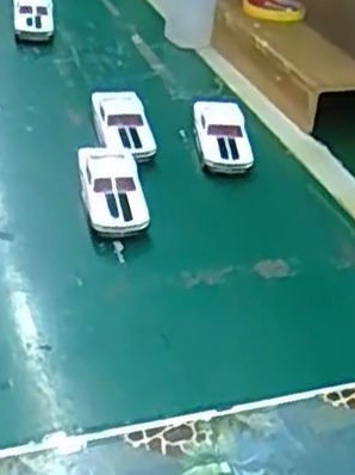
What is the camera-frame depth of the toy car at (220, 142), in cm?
85.4
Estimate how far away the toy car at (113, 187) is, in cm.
76.0
